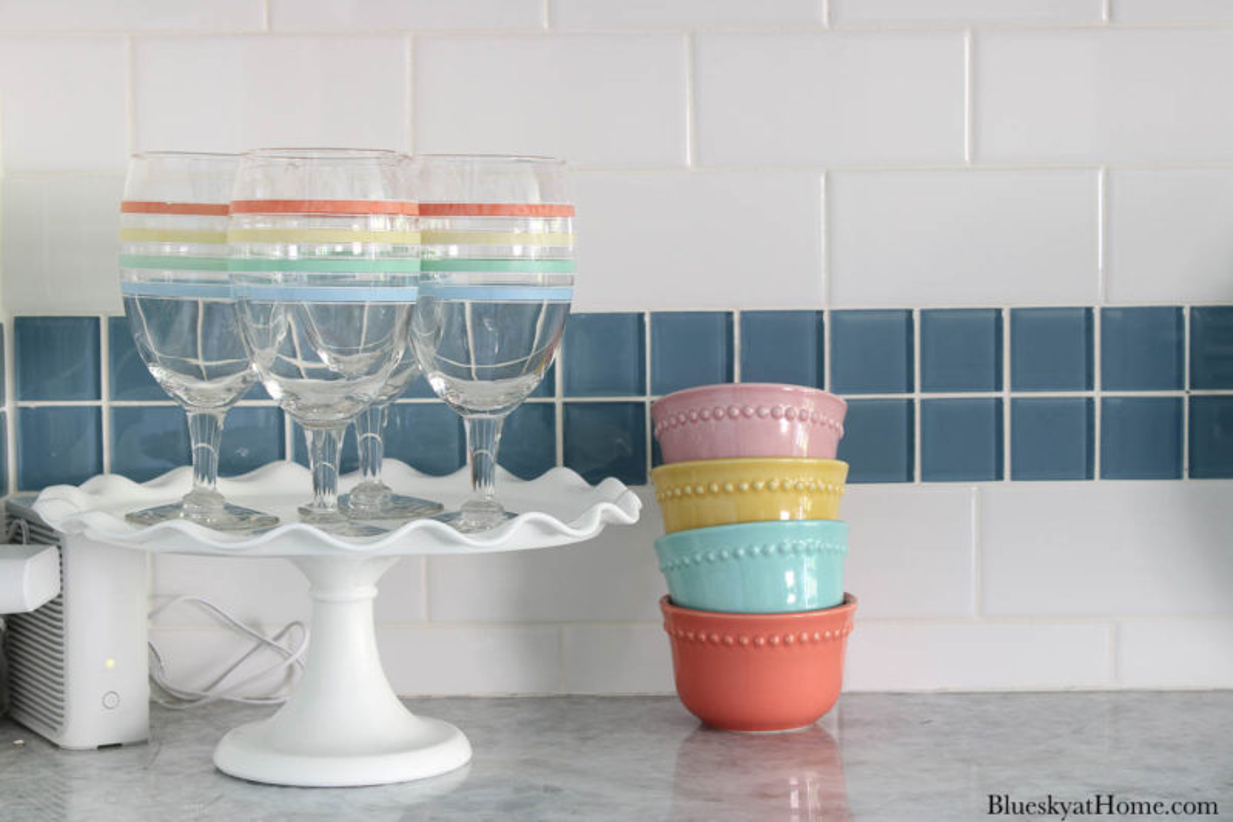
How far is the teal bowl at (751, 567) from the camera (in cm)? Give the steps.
Opposite edges: (659, 567), (846, 567)
Physical span ≈ 9.8 cm
Span in pixels = 846 − 659 = 187 px
Focal length ≈ 3050 px
Depth = focal length × physical span / span in pixels = 3050 × 9.8 / 187 = 159.8 cm
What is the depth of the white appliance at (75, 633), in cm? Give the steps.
Opposite edges: (35, 494), (35, 733)
Physical span ≈ 12.6 cm
Span in pixels = 733 − 494 = 239 px
Depth = focal length × physical span / span in pixels = 3050 × 12.6 / 239 = 160.8 cm
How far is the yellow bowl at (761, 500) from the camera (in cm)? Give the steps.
Opposite edges: (655, 497), (846, 483)
Physical span ≈ 10.1 cm
Span in pixels = √((846 − 655)² + (497 − 483)²) = 192 px
Depth = focal length × physical span / span in pixels = 3050 × 10.1 / 192 = 160.4 cm
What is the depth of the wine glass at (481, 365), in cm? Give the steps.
Opposite edges: (496, 155), (486, 529)
Physical span ≈ 19.1 cm
Span in pixels = √((496 − 486)² + (529 − 155)²) = 374 px
Depth = focal length × physical span / span in pixels = 3050 × 19.1 / 374 = 155.8 cm
